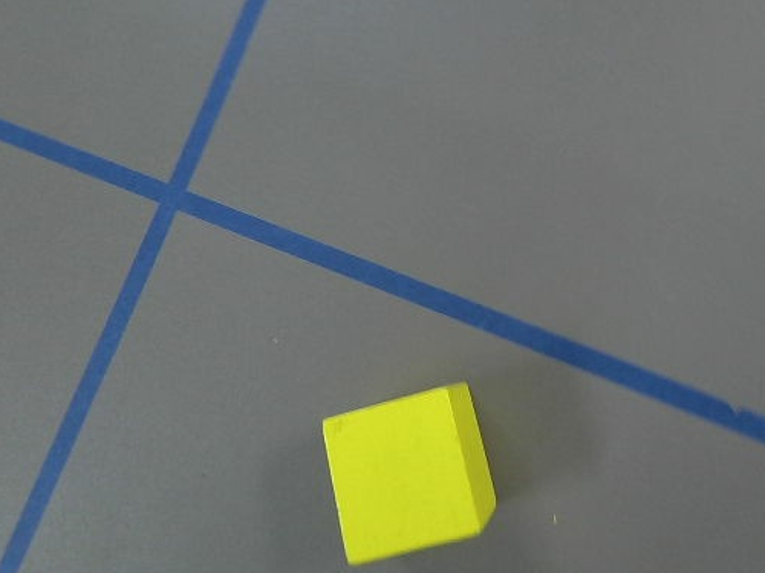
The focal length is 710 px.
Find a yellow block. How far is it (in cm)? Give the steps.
Position in the image: (410, 474)
Endpoints: (390, 401), (425, 546)
Apparent size = sqrt((425 - 390)^2 + (546 - 401)^2) = 149 px
Actual size: about 5.1 cm
Distance = focal length * actual size / apparent size = 710 * 5.1 / 149 = 24.3 cm
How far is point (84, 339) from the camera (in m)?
0.332
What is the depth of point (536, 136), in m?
0.318
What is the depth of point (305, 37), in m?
0.342
